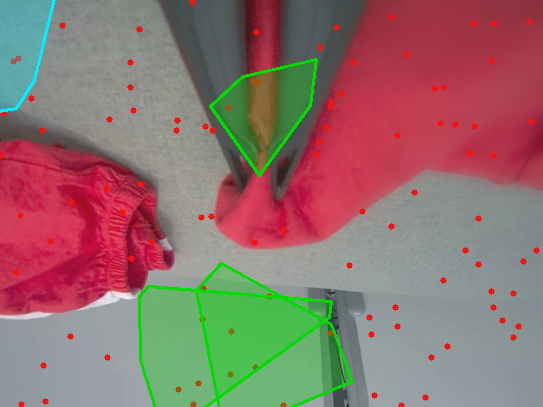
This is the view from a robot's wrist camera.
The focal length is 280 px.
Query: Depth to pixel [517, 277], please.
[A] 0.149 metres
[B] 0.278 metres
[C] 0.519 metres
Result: B
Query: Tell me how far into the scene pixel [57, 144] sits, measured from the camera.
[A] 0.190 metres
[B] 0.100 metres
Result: A
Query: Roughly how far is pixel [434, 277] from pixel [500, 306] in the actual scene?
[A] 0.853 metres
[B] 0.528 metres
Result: B
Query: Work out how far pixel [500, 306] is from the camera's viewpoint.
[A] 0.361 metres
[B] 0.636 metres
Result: B
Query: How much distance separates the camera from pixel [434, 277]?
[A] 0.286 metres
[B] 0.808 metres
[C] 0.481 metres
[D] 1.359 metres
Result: A
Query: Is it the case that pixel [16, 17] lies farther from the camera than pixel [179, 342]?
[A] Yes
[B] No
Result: B
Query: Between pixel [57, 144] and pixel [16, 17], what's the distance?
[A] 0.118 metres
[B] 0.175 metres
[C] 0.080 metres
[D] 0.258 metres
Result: C
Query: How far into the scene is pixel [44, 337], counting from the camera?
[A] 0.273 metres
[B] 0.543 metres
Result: B
